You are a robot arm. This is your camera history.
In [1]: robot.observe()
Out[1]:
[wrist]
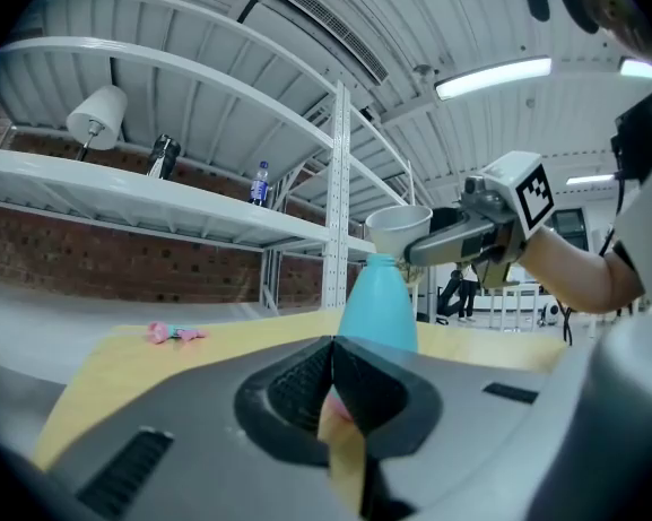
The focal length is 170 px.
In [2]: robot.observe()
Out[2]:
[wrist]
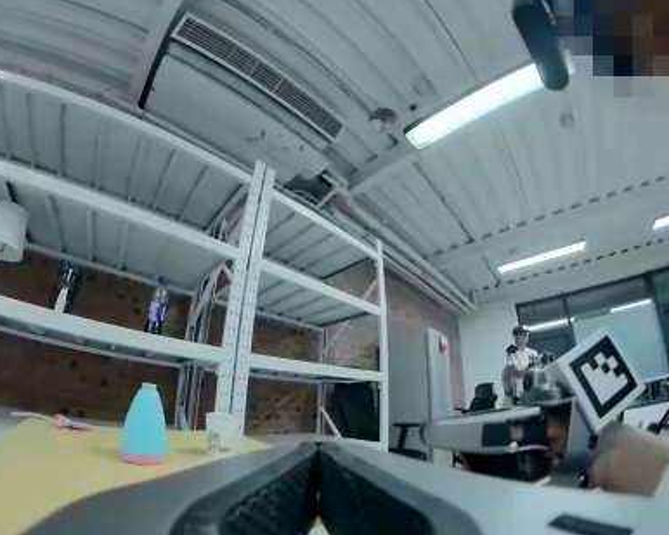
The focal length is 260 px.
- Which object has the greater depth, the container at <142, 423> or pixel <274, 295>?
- Pixel <274, 295> is further away.
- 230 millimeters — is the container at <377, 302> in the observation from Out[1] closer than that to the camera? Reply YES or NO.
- YES
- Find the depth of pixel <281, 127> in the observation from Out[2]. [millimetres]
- 1723 millimeters from the camera.
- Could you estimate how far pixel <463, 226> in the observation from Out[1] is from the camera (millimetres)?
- About 143 millimeters from the camera.
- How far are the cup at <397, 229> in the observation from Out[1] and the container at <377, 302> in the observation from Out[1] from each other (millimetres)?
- approx 74 millimeters
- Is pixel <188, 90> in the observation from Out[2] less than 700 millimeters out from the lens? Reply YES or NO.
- NO
